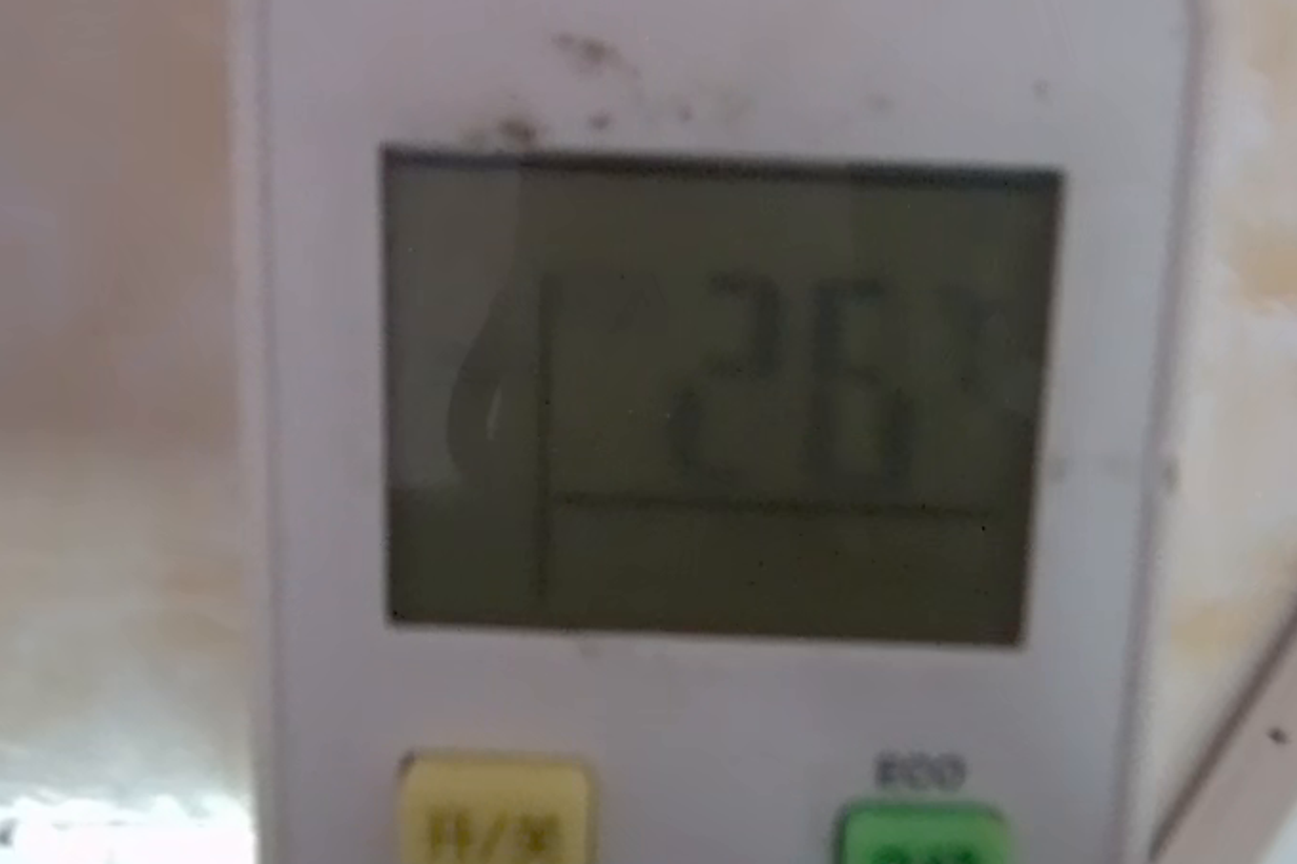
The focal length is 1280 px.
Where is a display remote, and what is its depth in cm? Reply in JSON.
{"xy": [721, 372], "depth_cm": 7.1}
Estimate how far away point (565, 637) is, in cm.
7.4
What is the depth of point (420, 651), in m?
0.074
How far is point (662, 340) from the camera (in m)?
0.070
